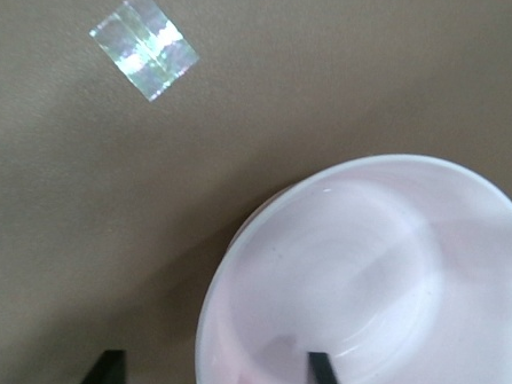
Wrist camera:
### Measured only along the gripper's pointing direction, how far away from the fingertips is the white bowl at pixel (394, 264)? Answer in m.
around 0.025m

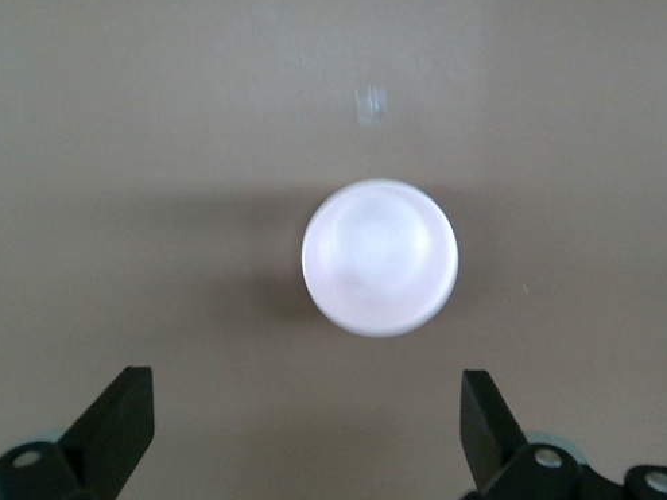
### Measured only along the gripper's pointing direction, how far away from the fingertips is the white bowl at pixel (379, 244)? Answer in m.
around 0.283m

